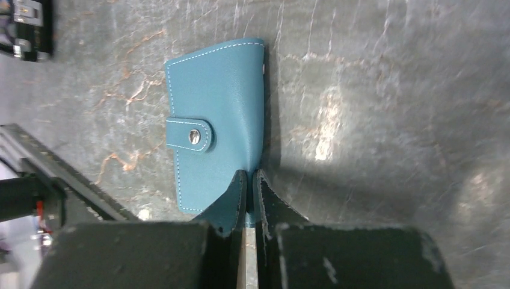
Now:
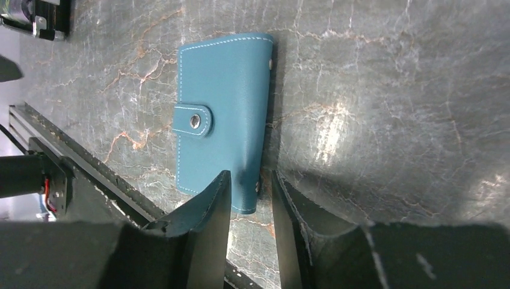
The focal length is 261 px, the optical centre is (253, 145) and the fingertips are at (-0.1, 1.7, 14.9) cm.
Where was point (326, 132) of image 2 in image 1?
[312, 155]
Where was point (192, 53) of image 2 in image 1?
[180, 66]
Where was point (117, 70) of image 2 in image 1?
[103, 91]
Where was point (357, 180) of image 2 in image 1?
[346, 204]
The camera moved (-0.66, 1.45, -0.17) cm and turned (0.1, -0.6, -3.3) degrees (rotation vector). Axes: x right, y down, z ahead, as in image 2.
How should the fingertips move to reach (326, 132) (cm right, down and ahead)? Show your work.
Match in image 1: (312, 155)
Lens distortion: small
Without the rotation = (312, 155) rotated by (-0.1, 0.6, 3.3) degrees = (314, 159)
Parallax in y = 159 - 132 = 27 px
Pixels from centre = 159 - 145 = 14 px
Depth = (focal length * move down - pixels from centre * move ahead) / parallax = (261 * 1.45 - 14 * (-0.17)) / 27 = (378.45 - (-2.38)) / 27 = 380.83 / 27 = 14.1 cm
Right of the camera = (x - centre x) * depth / focal length = (326 - 253) * 14.1 / 261 = 3.9 cm
Down from the camera = (y - centre y) * depth / focal length = (132 - 145) * 14.1 / 261 = -0.7 cm
From the fingertips = (right, down, depth) - fingertips = (3.9, -0.7, 14.1) - (-0.1, 1.7, 14.9) = (4.0, -2.4, -0.8) cm
Is that point where the fingertips would close? no
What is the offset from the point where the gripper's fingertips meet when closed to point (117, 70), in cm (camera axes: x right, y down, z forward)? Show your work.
Match in image 1: (103, 91)
Lens distortion: small
Without the rotation = (103, 91) rotated by (-0.1, 0.6, 3.3) degrees = (110, 83)
Parallax in y = 83 - 70 = 13 px
Pixels from centre = 83 - 145 = -62 px
Depth = (focal length * move down - pixels from centre * move ahead) / parallax = (261 * 1.45 - (-62) * (-0.17)) / 13 = (378.45 - 10.54) / 13 = 367.91 / 13 = 28.3 cm
Right of the camera ≈ -14.9 cm
Down from the camera ≈ -8.2 cm
From the fingertips = (right, down, depth) - fingertips = (-14.9, -8.2, 28.3) - (-0.1, 1.7, 14.9) = (-14.8, -9.9, 13.4) cm
Is that point where the fingertips would close? no
